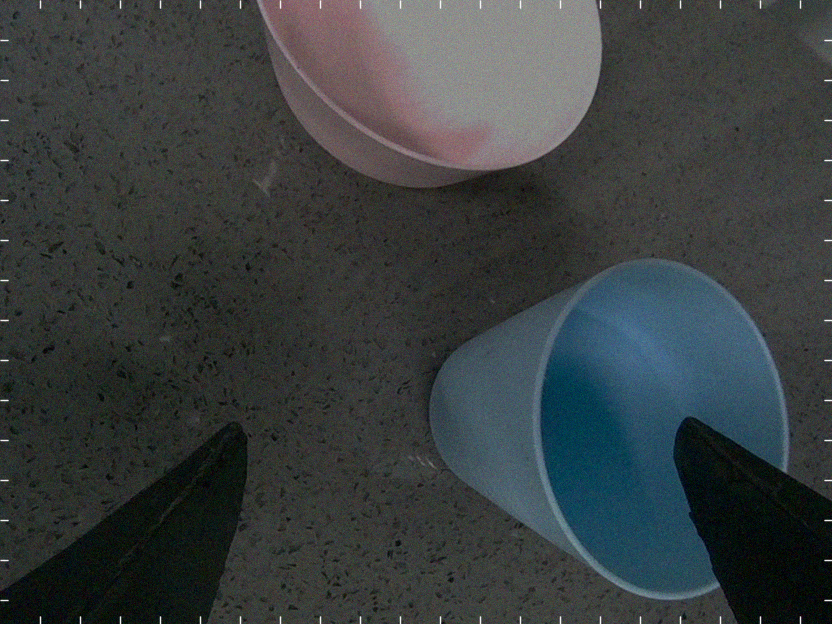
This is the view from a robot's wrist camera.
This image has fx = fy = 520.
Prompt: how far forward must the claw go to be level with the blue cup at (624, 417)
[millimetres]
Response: 48 mm

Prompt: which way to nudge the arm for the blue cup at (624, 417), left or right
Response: right

